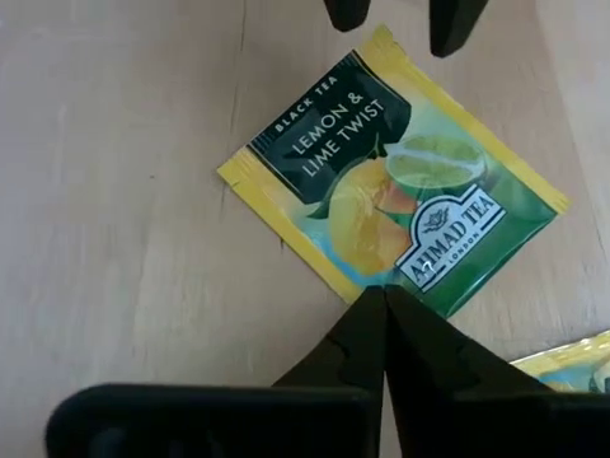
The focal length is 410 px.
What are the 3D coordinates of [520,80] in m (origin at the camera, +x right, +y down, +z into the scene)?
(0.074, -0.051, 0.136)

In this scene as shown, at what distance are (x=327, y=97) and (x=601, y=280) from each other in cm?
9.3

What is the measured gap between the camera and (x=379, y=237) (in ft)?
0.331

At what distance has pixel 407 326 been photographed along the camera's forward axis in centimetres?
7.9

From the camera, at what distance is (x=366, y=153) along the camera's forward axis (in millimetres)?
108

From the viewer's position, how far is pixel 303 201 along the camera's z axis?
10.4cm

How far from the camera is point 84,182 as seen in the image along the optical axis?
10.1cm

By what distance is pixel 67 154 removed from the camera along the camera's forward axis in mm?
103

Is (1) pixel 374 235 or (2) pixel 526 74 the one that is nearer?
(1) pixel 374 235

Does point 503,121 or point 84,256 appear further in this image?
point 503,121

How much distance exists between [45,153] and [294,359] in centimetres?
7.6

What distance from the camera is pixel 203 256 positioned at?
3.89 inches

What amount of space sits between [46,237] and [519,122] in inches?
5.39

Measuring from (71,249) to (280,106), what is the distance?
0.064 metres

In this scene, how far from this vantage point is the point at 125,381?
8.7 centimetres

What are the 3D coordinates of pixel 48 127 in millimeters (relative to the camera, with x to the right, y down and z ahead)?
(-62, -25, 104)

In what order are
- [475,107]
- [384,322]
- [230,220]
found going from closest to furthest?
[384,322] → [230,220] → [475,107]

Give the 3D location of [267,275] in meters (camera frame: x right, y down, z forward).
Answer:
(-0.009, 0.011, 0.099)

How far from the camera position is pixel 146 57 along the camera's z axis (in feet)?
0.381

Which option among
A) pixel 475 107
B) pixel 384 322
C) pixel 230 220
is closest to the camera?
pixel 384 322

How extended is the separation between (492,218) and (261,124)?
0.066 meters

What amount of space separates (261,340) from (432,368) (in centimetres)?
4.3
